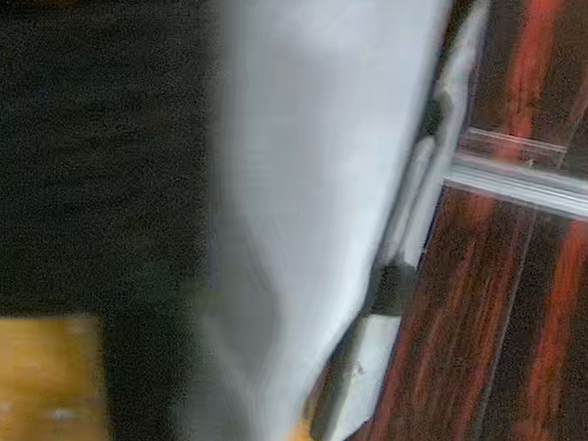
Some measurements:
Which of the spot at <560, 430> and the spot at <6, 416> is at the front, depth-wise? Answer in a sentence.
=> I'd say the spot at <6, 416>.
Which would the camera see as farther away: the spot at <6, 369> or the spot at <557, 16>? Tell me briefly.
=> The spot at <557, 16>, by depth.
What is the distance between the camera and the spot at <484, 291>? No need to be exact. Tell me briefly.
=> Somewhere near 31 inches.
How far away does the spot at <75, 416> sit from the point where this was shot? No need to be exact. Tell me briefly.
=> 7 inches from the camera.
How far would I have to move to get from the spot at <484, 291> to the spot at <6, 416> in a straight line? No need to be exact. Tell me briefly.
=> 29 inches or so.
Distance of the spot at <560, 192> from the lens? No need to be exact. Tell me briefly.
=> 32 inches.
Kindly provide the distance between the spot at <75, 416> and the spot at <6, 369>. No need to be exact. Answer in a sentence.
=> They're about 2 inches apart.
